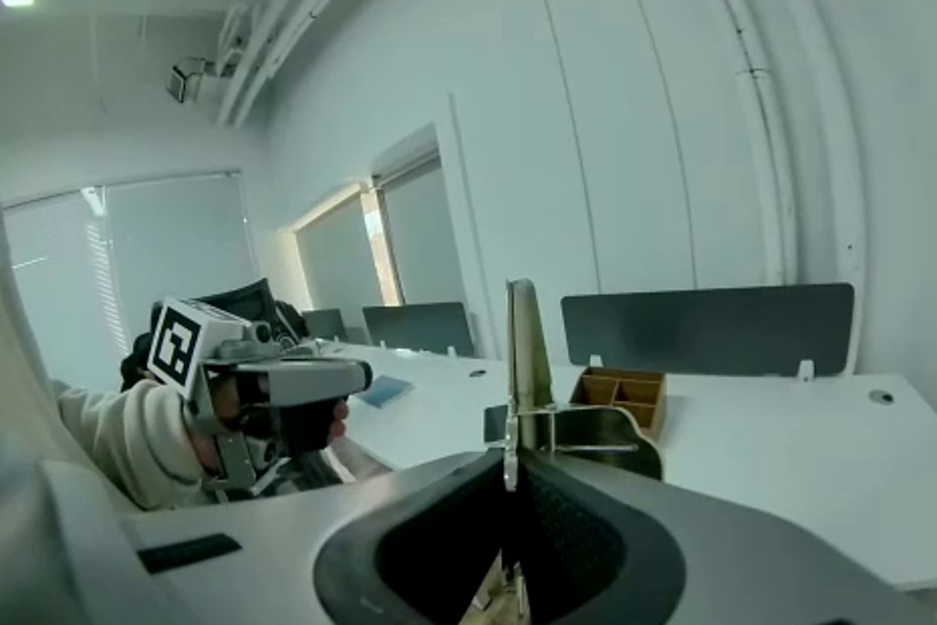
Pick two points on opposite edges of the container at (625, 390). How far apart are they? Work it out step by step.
Physical size ≈ 20.1 cm
Edges: (575, 391), (663, 405)
Apparent size = √((663 - 575)² + (405 - 391)²) = 89 px
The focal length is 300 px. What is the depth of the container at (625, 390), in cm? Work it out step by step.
Distance from the camera = focal length · physical size / apparent size = 300 · 20.1 / 89 = 67.8 cm
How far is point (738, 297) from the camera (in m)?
0.656
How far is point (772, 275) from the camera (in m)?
0.618
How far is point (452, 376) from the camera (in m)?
1.102
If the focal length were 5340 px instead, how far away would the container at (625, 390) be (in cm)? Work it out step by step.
Distance from the camera = focal length · physical size / apparent size = 5340 · 20.1 / 89 = 1206.0 cm
